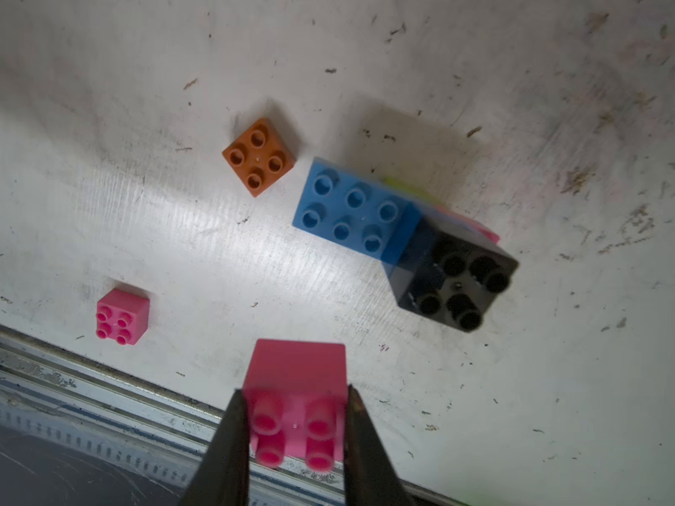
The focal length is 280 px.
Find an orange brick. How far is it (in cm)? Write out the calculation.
Position in the image: (258, 157)
Opposite edges: (236, 174), (282, 138)
Apparent size = √((282 - 236)² + (174 - 138)²) = 58 px
True size ≈ 3.4 cm
Distance = focal length × true size / apparent size = 280 × 3.4 / 58 = 16.4 cm
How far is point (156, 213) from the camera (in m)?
0.20
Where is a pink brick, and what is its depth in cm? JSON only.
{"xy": [296, 367], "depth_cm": 9.1}
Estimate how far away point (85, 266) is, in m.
0.22
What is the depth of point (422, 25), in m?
0.15
